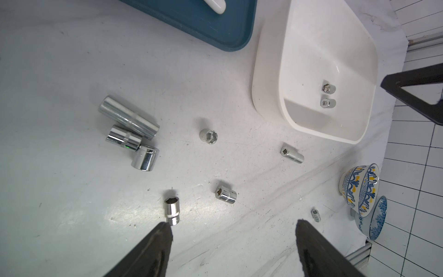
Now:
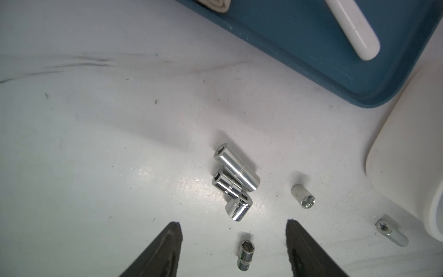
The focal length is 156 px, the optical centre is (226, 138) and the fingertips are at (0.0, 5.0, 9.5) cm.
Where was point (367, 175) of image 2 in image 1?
[258, 111]
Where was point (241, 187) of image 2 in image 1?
[140, 138]
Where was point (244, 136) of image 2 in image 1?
[132, 89]
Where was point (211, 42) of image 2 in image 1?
out of view
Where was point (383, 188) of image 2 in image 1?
[272, 118]
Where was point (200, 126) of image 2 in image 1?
[72, 82]
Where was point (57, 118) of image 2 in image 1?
out of view
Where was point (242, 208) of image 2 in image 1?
[150, 157]
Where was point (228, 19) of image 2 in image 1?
out of view
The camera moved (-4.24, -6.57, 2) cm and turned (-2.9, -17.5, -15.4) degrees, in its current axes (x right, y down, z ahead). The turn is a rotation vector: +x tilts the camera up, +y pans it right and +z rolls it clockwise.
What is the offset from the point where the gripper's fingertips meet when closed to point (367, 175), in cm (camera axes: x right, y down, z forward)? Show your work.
In image 1: (258, 111)
Lens distortion: small
With the camera's turn undone = (258, 111) rotated by (2.9, 17.5, 15.4) degrees = (321, 117)
Shift in y = 117 − 175 = -58 px
Pixels from centre = 117 − 138 = -21 px
Depth = (focal length × move down − pixels from centre × move ahead) ÷ shift = (156 × (-6.57) − (-21) × 2) ÷ (-58) = (-1024.92 − (-42)) ÷ (-58) = -982.92 ÷ (-58) = 16.9 cm
Right of the camera ≈ 15.3 cm
Down from the camera ≈ 3.8 cm
From the fingertips = (right, down, depth) − fingertips = (15.3, 3.8, 16.9) − (0.0, 5.0, 9.5) = (15.3, -1.2, 7.4) cm
Between the fingers? no
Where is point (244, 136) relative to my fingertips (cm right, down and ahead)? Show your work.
In image 1: (132, 89)
Lens distortion: small
With the camera's turn undone = (132, 89) rotated by (2.9, 17.5, 15.4) degrees = (202, 71)
Shift in y = 71 − 136 = -65 px
Pixels from centre = 71 − 138 = -67 px
Depth = (focal length × move down − pixels from centre × move ahead) ÷ shift = (156 × (-6.57) − (-67) × 2) ÷ (-65) = (-1024.92 − (-134)) ÷ (-65) = -890.92 ÷ (-65) = 13.7 cm
Right of the camera = (x − centre x) × depth ÷ focal length = (244 − 226) × 13.7 ÷ 156 = 1.6 cm
Down from the camera = (y − centre y) × depth ÷ focal length = (136 − 138) × 13.7 ÷ 156 = -0.2 cm
From the fingertips = (right, down, depth) − fingertips = (1.6, -0.2, 13.7) − (0.0, 5.0, 9.5) = (1.6, -5.2, 4.2) cm
Between the fingers? no
